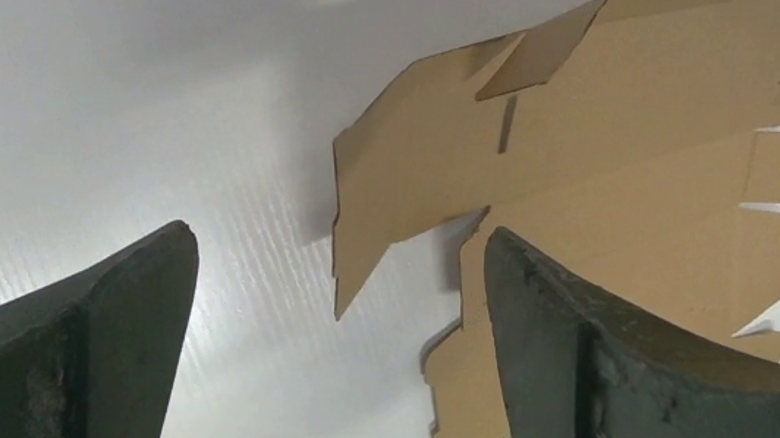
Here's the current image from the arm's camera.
**Question:** tcp to the sheet near (623, 128) along the approach axis, how far
In millimeters, please. Leave out the unit.
**Answer:** 129

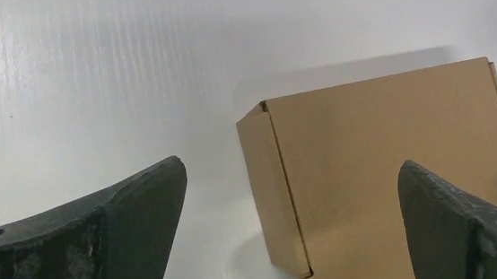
**Question:** tcp to the paper box near (393, 136) along the approach axis, how far
In millimeters, please. Leave out the unit.
**Answer:** 57

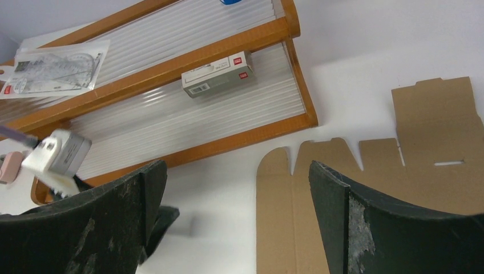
**Question:** tcp to the paper box near (434, 143) along the approach axis, how far
In millimeters, please. Leave out the unit.
**Answer:** 108

